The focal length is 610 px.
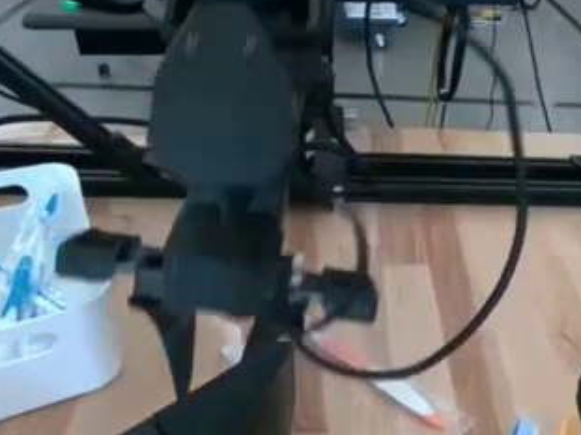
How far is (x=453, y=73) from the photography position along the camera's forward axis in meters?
1.44

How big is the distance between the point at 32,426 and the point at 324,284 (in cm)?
22.3

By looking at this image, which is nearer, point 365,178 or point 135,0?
point 365,178

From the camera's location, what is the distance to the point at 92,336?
1.332 feet

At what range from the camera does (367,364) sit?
44.8cm

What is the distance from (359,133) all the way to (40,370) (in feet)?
1.54

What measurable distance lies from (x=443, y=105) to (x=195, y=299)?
140.9 centimetres

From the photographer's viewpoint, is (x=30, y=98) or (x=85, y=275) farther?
(x=30, y=98)

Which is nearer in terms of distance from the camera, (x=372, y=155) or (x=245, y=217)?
(x=245, y=217)

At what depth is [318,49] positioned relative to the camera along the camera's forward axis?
32.4 centimetres

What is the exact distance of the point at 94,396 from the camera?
433mm

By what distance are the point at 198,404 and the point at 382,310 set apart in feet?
1.41

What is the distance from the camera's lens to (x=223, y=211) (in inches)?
12.04

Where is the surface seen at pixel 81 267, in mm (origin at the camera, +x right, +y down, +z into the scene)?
(-111, 28, 347)

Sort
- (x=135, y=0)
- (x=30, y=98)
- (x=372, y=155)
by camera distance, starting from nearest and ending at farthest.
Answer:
(x=30, y=98), (x=372, y=155), (x=135, y=0)

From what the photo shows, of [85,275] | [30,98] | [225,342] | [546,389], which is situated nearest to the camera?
[85,275]

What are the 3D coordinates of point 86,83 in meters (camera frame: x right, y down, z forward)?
(-0.922, -0.614, 3.024)

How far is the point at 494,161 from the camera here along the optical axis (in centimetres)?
67.4

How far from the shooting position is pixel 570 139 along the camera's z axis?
2.411ft

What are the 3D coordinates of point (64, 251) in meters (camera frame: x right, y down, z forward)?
(-0.120, 0.019, 0.348)

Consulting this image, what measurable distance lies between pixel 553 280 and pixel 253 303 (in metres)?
0.34

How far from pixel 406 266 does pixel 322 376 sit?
152mm

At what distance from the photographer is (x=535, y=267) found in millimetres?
538
